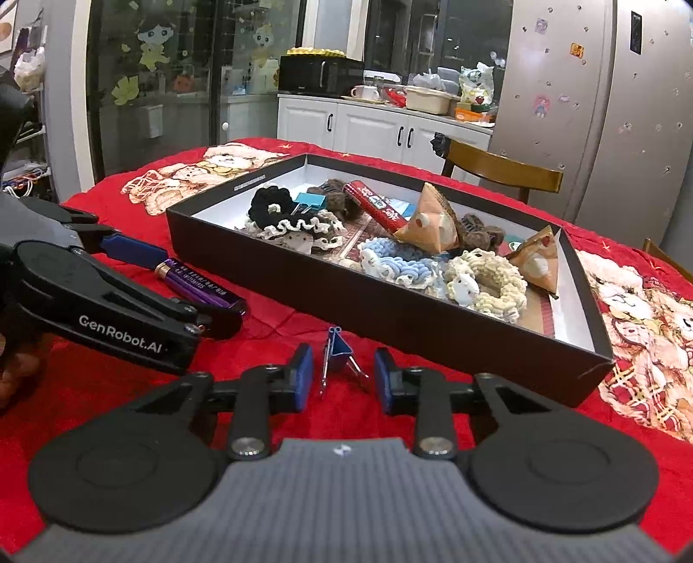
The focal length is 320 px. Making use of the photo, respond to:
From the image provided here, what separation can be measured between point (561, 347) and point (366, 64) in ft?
7.966

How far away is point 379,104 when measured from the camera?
166.4 centimetres

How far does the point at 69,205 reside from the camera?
31.7 centimetres

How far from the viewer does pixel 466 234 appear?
0.254 m

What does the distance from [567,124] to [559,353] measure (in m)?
1.279

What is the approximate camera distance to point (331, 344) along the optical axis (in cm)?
16.6

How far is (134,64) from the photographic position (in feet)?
3.473

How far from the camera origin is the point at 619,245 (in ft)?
1.244

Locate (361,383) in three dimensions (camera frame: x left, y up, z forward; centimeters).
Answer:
(-0.9, -5.6, 15.9)

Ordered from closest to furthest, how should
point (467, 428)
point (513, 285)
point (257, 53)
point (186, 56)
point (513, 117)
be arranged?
point (467, 428) < point (513, 285) < point (513, 117) < point (186, 56) < point (257, 53)

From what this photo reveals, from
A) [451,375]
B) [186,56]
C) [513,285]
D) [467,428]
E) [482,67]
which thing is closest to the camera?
[467,428]

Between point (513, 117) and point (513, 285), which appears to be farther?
point (513, 117)

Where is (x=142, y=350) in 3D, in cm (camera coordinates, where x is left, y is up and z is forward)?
(7.7, -2.9, 10.4)

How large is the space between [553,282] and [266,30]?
2.227m

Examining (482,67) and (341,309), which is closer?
(341,309)

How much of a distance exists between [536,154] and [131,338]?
139.4 centimetres

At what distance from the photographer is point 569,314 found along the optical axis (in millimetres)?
205

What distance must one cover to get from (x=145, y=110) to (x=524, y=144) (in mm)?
1770

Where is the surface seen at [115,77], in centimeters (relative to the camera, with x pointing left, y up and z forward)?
(105.6, 91.9, 100.2)

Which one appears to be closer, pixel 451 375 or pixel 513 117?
pixel 451 375

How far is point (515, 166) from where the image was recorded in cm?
90.8

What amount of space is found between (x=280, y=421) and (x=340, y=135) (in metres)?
1.902

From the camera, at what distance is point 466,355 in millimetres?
165
